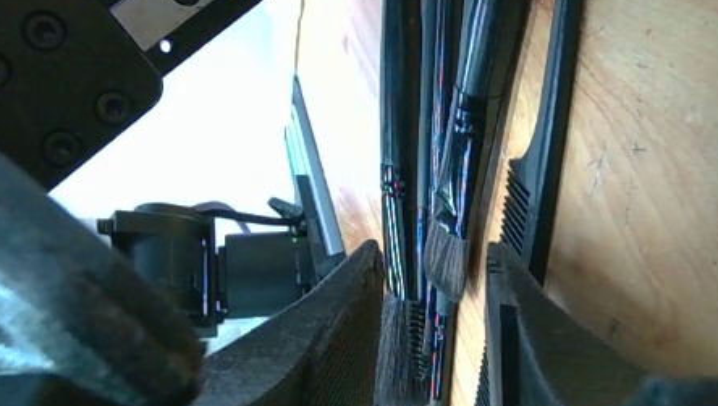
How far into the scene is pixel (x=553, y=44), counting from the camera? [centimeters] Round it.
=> roughly 12 cm
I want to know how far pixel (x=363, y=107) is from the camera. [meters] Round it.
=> roughly 0.34 m
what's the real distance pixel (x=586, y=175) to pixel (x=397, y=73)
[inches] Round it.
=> roughly 4 in
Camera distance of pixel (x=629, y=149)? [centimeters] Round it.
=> roughly 11 cm
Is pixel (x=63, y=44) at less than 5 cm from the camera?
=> no
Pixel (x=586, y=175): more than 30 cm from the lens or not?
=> no
